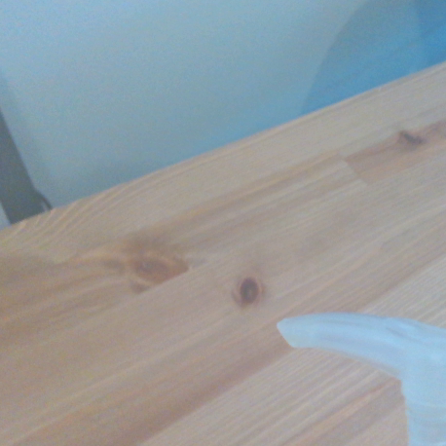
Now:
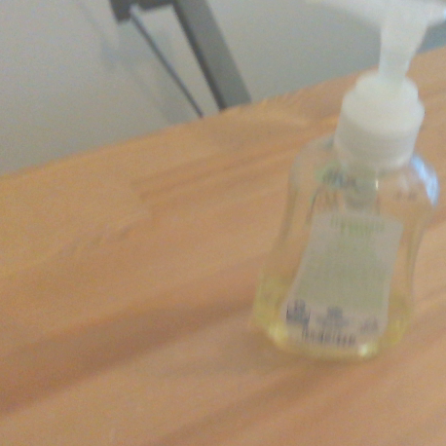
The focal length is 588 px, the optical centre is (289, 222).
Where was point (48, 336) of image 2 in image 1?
out of view
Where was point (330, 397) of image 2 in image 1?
out of view
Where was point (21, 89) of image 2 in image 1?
out of view
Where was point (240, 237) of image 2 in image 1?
out of view
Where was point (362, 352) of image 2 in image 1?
out of view
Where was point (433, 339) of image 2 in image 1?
out of view
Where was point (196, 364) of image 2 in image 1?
out of view
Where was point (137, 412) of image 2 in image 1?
out of view
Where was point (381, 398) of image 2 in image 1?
out of view
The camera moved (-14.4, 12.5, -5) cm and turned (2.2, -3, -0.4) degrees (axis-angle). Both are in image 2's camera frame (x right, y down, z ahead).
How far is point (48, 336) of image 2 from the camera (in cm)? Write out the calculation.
Same point in image 1: out of view, so can't triangulate
Depth by eye ≈ 29.7 cm
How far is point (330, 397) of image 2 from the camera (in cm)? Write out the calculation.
Same point in image 1: out of view, so can't triangulate
Depth by eye ≈ 28.4 cm
